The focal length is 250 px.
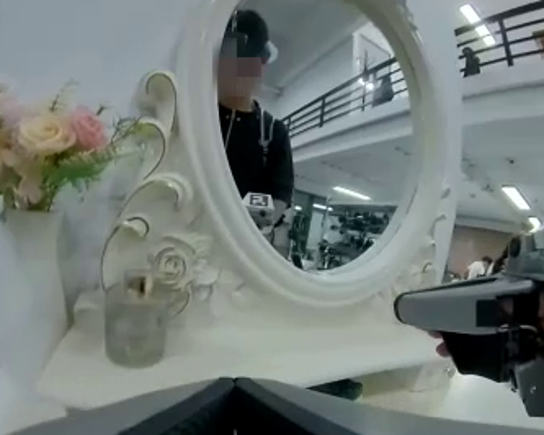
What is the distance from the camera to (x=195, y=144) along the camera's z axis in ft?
0.924

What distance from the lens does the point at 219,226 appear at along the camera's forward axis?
29.9 centimetres

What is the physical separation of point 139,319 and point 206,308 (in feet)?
0.385

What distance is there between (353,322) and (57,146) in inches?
19.70

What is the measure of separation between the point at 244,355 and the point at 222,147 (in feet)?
0.867

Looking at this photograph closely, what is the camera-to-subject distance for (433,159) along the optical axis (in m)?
0.523

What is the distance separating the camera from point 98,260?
27.4 centimetres

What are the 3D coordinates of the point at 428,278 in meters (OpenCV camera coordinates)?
(0.372, 0.132, 0.533)

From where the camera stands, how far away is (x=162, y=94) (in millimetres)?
263

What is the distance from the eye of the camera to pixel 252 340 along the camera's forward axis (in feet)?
1.053

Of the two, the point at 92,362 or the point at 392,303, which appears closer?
the point at 92,362

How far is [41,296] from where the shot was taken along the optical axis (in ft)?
0.634

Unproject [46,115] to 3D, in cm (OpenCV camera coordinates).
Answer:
(-17.0, -8.9, 14.3)

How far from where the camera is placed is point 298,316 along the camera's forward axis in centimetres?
37.6

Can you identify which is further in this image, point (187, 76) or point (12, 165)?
point (187, 76)

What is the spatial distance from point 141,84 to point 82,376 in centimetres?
33.0

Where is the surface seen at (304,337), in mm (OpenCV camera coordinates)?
(56, 189, 365)

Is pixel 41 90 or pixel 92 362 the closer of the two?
pixel 92 362

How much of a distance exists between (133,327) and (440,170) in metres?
0.639

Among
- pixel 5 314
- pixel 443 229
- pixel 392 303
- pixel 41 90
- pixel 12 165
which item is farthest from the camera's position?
pixel 443 229

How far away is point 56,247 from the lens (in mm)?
221

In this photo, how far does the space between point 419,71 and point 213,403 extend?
2.257 ft

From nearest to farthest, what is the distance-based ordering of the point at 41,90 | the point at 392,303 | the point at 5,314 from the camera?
the point at 5,314
the point at 41,90
the point at 392,303
